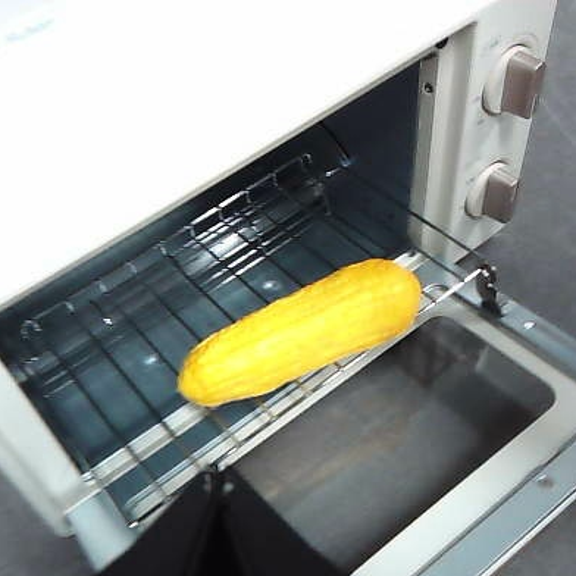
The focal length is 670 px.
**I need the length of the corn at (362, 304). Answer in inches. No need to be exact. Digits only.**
5

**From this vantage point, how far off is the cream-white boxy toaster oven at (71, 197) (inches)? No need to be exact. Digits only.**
11

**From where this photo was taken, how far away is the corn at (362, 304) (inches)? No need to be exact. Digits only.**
13

